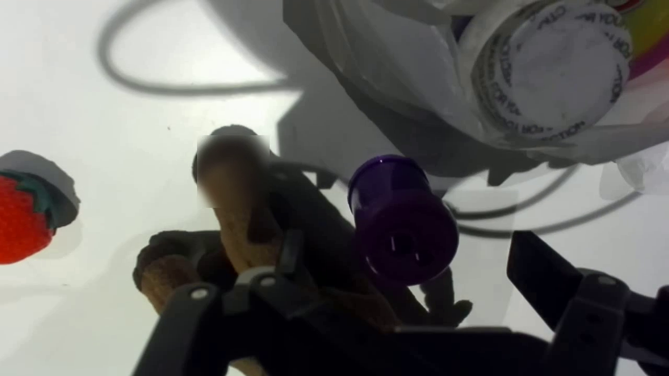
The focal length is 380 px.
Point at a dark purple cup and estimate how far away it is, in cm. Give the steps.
Pixel: (405, 222)
Edges: (356, 248), (435, 196)
Span in the image = sqrt((435 - 356)^2 + (248 - 196)^2) = 95 px
Actual span ≈ 3.9 cm
Depth = focal length * actual span / span in the image = 380 * 3.9 / 95 = 15.6 cm
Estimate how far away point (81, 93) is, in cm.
18.3
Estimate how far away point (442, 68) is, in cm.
11.7
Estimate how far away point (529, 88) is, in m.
0.106
